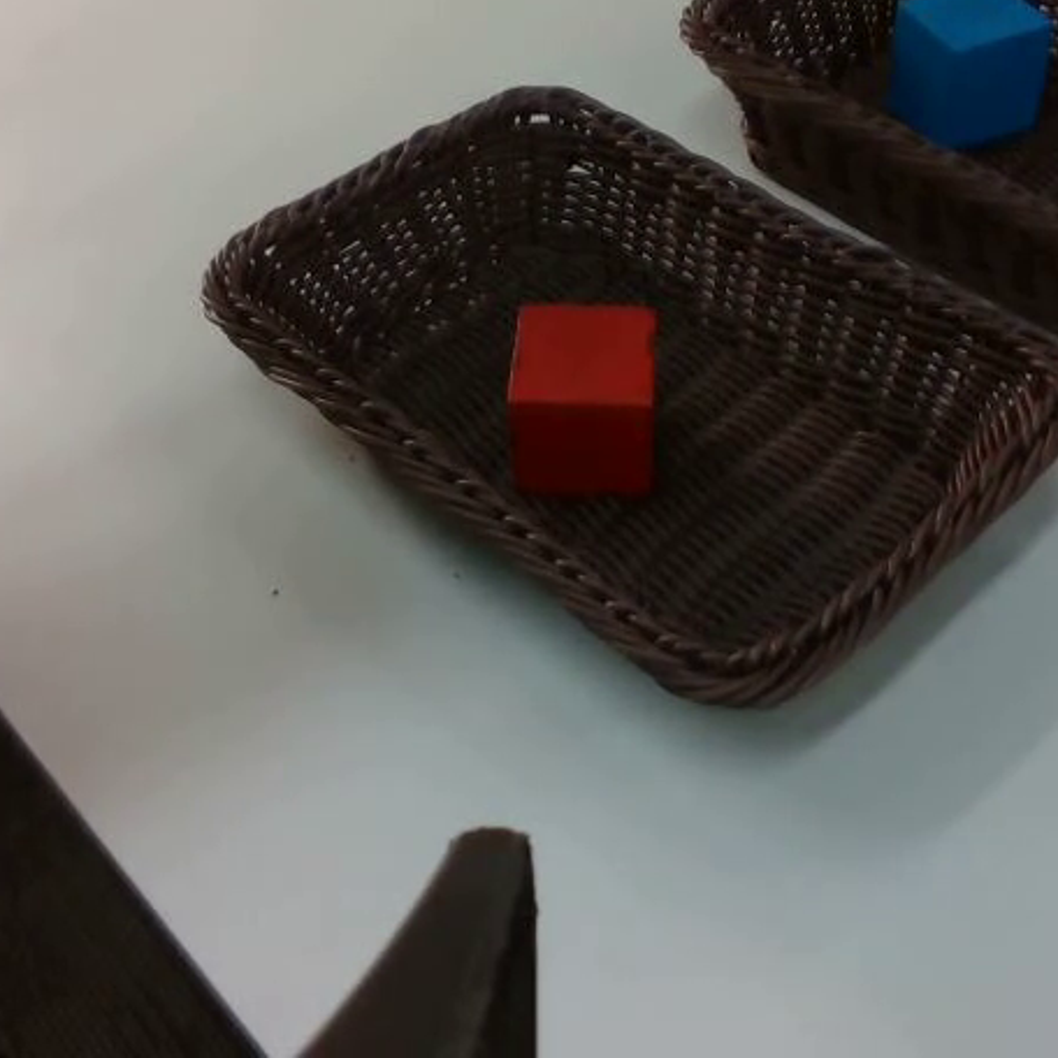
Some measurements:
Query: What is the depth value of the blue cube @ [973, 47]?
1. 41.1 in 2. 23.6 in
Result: 2. 23.6 in
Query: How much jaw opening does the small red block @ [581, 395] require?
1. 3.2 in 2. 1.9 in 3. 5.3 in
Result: 2. 1.9 in
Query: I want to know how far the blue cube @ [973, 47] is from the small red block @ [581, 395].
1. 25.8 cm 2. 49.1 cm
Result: 1. 25.8 cm
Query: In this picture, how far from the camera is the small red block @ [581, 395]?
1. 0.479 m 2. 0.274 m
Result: 1. 0.479 m
